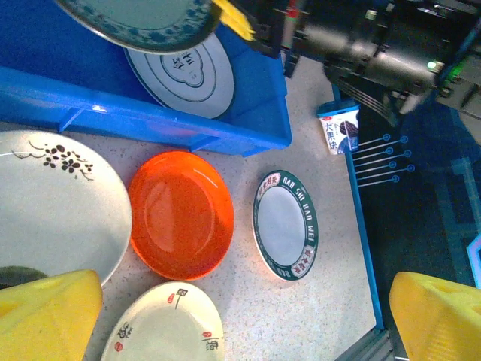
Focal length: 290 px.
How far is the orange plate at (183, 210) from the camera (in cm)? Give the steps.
Real span ~ 14.9 cm
Opposite edges: (178, 151), (184, 279)
Span in pixels = sqrt((184 - 178)**2 + (279 - 151)**2) = 128 px
Depth = focal length * real span / span in pixels = 290 * 14.9 / 128 = 33.8 cm
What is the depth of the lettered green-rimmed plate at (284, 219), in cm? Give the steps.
Real span ~ 17.8 cm
Opposite edges: (277, 171), (293, 280)
Span in pixels = sqrt((293 - 277)**2 + (280 - 171)**2) = 110 px
Depth = focal length * real span / span in pixels = 290 * 17.8 / 110 = 46.9 cm
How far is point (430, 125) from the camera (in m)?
0.688
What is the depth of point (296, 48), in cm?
23.6
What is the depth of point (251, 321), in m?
0.403
